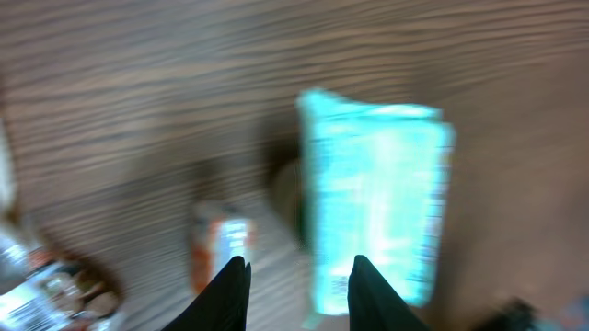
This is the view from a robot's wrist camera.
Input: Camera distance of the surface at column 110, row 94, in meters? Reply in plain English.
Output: The surface at column 110, row 94 appears at a camera distance of 0.197 meters.
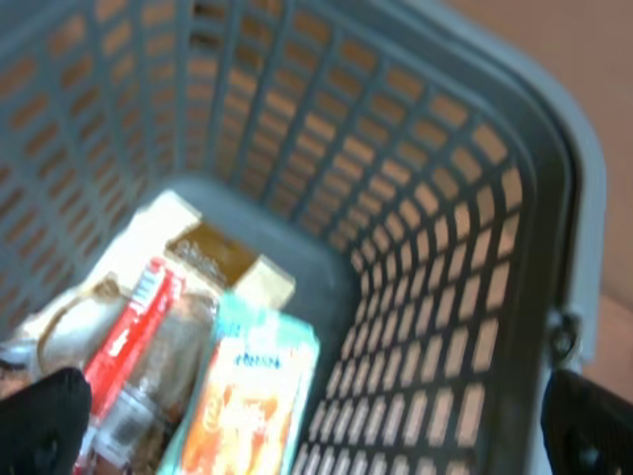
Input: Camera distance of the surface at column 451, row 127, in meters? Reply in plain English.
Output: The surface at column 451, row 127 appears at a camera distance of 0.288 meters.
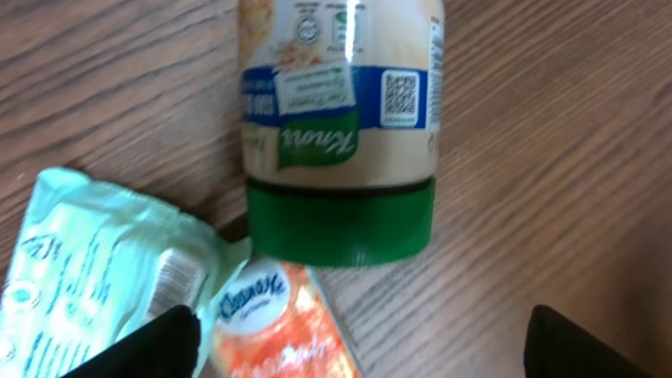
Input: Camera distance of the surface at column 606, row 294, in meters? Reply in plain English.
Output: The surface at column 606, row 294 appears at a camera distance of 0.225 meters.
